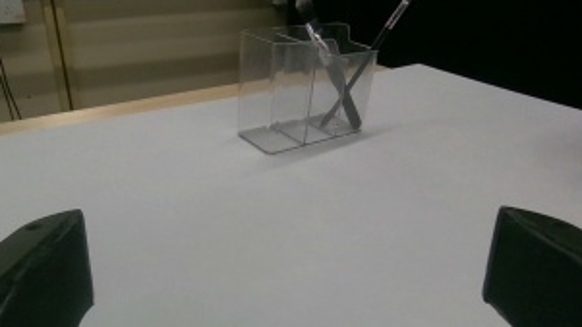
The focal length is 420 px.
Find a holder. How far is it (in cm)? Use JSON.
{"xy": [300, 103], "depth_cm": 37.9}
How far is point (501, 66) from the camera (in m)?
1.009
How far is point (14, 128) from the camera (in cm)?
46.8
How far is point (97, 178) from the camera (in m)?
0.338
